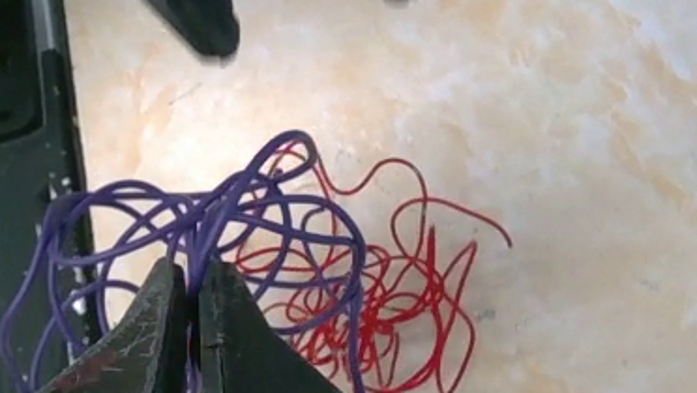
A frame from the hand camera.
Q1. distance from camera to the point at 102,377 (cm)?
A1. around 8.7 centimetres

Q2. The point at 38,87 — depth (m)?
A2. around 0.416 metres

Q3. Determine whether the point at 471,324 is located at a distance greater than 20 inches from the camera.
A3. no

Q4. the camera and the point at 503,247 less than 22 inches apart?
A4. yes

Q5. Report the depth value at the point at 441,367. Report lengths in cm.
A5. around 34.5 centimetres

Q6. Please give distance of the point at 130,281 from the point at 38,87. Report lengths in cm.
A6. around 12.4 centimetres

